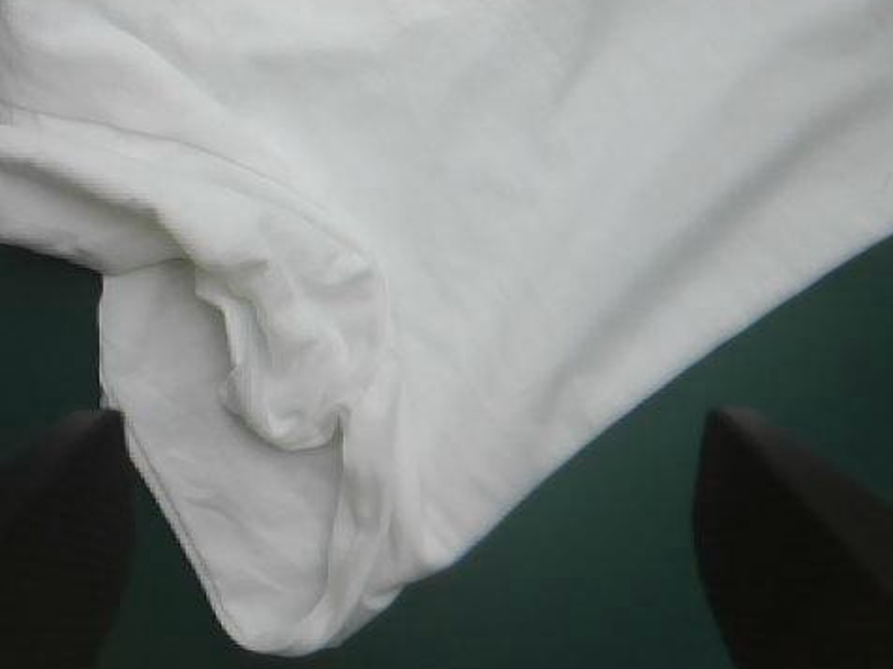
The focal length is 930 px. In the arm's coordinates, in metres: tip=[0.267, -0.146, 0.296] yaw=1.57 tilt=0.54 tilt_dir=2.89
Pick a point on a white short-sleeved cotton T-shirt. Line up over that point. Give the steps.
White short-sleeved cotton T-shirt: pixel (439, 109)
Where the gripper would land: (335, 415)
Offset right in the picture ~ 0.042 m
Offset up in the picture ~ 0.113 m
Picture right, in the arm's axes = (cos(yaw), sin(yaw)) = (cos(1.57), sin(1.57)) = (0.001, 1.000)
Picture up, in the arm's axes = (-sin(yaw), cos(yaw)) = (-1.000, 0.001)
Move = offset right * picture right + offset up * picture up = 0.042 * (0.001, 1.000) + 0.113 * (-1.000, 0.001) = (-0.113, 0.042) m
New position = tip + move = (0.267, -0.146) + (-0.113, 0.042) = (0.154, -0.104) m
Distance to move = sqrt((-0.113)**2 + 0.042**2) = 0.121 m
Lined up before moving (within 0.02 m)? 0.121 >= 0.02, so no
